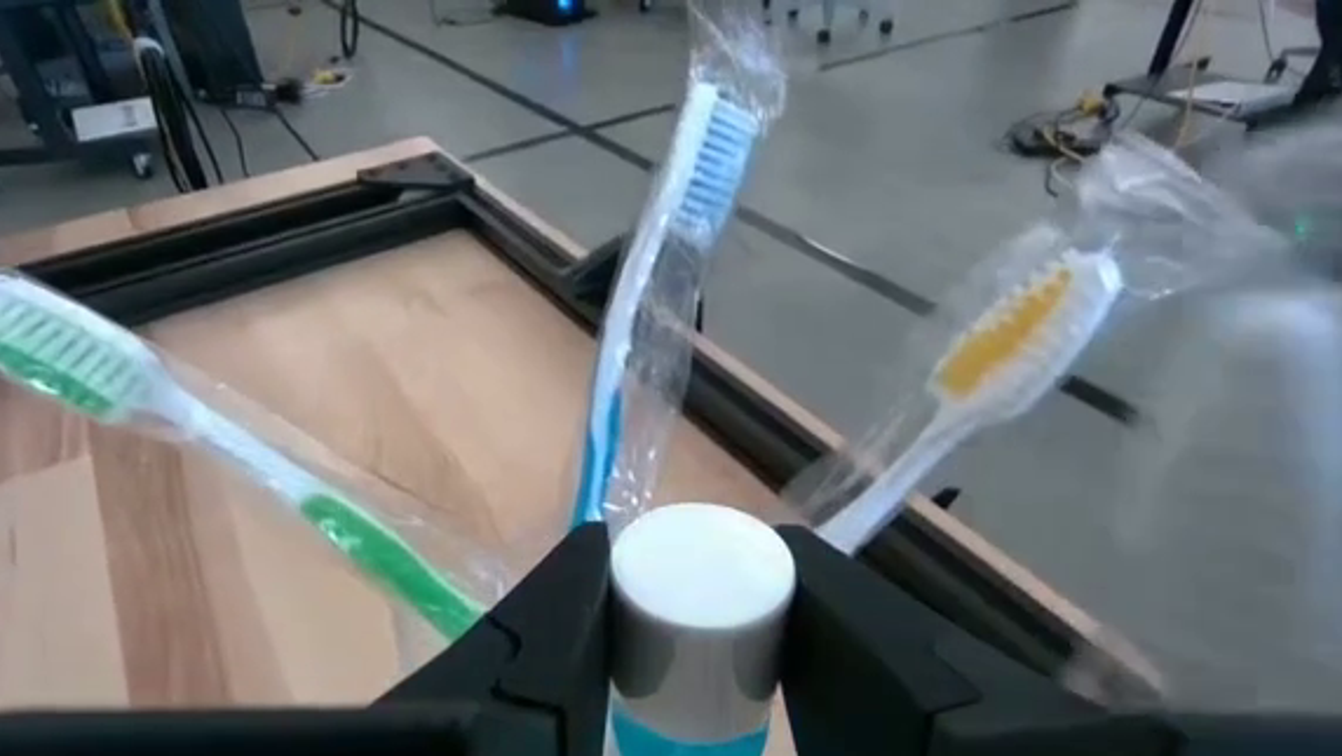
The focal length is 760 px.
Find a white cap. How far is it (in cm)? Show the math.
Location: (700, 562)
Edges: (702, 505), (702, 740)
Apparent size = 740 - 505 = 235 px
Physical size ≈ 2.9 cm
Depth = focal length × physical size / apparent size = 760 × 2.9 / 235 = 9.4 cm
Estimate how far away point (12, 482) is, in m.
0.318
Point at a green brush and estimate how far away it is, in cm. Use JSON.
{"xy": [59, 351], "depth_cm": 12.9}
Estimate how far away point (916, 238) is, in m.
2.277
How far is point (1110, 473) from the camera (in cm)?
151.8
